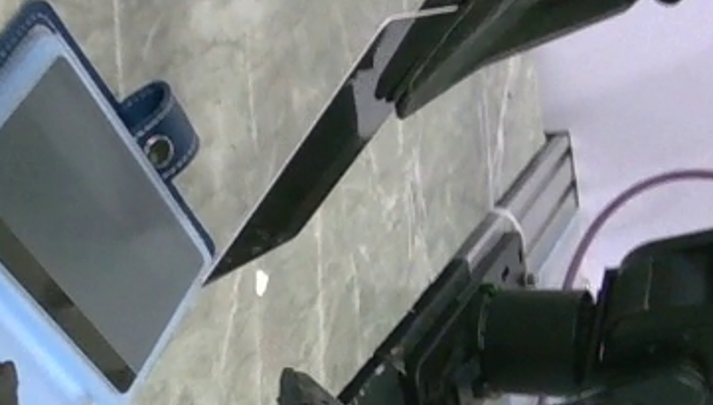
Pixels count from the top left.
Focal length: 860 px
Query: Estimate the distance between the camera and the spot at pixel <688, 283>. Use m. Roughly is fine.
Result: About 0.46 meters
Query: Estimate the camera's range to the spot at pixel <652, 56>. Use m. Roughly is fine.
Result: About 0.71 meters
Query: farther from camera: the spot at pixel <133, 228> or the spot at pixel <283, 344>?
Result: The spot at pixel <283, 344>
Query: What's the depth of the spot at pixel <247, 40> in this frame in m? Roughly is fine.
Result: About 0.33 meters
